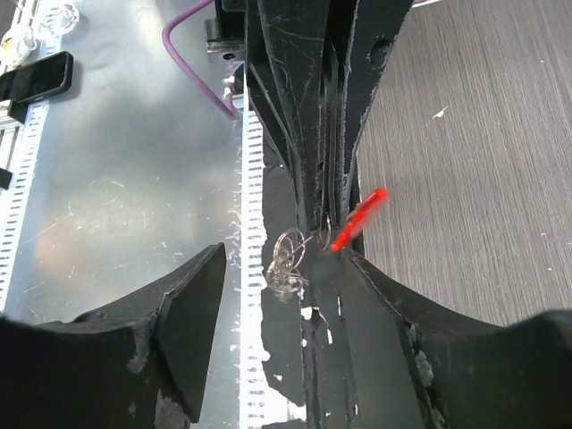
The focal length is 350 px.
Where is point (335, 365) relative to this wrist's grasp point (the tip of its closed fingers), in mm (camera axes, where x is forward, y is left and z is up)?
(199, -51, -133)

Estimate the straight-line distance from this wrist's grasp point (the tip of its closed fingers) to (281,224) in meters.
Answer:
0.255

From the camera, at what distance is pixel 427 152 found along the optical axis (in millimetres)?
392

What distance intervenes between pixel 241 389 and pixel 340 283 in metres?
0.150

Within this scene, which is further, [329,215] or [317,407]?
[317,407]

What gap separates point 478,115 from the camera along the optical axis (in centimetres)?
39.1

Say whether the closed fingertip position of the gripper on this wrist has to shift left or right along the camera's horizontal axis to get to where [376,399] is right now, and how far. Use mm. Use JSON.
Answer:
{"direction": "right", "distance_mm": 26}

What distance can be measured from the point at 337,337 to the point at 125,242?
28.7 centimetres

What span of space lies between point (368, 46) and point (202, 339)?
10.8 cm

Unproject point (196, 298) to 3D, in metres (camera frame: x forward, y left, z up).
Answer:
(0.102, 0.027, -0.024)

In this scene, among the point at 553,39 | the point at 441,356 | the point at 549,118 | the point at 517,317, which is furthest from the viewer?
the point at 553,39

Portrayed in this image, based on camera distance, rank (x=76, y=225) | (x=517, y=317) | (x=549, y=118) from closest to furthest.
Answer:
(x=517, y=317), (x=549, y=118), (x=76, y=225)

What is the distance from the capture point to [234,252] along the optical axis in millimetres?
407

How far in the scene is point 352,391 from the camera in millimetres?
338

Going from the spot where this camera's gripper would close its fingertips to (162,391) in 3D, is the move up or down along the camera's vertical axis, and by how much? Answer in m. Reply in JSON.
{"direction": "down", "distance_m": 0.021}

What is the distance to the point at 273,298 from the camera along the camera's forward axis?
1.250ft

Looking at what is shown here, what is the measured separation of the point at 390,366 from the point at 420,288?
29.9 cm

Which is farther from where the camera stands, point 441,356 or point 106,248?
point 106,248

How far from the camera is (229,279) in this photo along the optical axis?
40.0 centimetres

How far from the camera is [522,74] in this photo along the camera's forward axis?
393 mm

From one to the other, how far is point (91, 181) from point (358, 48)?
1.574 ft

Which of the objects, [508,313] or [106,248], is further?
[106,248]

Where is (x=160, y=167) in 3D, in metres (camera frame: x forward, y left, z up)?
(0.468, 0.170, 0.062)

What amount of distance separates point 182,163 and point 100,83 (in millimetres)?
223

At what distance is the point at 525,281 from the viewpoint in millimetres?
331

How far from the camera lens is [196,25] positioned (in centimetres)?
53.4

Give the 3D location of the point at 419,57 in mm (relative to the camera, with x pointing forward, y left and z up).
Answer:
(430, -164, 194)
